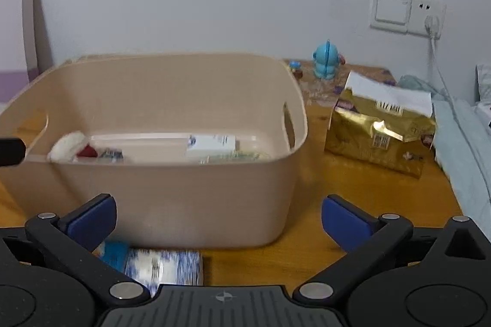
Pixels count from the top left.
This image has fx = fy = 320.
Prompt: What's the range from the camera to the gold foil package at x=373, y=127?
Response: 34.7 cm

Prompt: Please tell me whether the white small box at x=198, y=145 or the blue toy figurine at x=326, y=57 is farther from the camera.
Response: the blue toy figurine

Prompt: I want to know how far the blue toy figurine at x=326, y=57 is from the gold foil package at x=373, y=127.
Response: 24.8 cm

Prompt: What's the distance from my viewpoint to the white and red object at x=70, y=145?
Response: 34.7 cm

